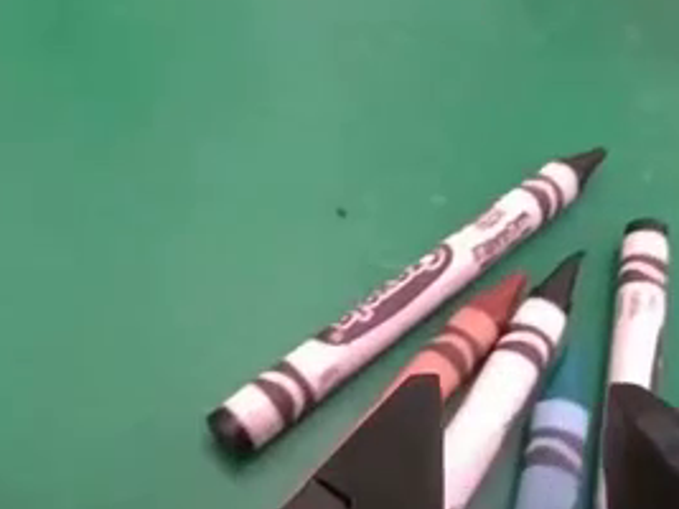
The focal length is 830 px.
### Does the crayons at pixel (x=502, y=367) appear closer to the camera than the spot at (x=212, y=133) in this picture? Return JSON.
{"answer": true}

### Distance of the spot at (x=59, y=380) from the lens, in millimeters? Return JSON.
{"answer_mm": 133}

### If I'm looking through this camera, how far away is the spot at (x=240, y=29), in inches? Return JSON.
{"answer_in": 7.3}

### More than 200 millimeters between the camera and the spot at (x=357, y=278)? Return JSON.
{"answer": false}

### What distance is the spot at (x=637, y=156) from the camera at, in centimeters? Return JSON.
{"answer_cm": 17.3}

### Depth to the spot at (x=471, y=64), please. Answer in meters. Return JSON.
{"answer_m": 0.185}

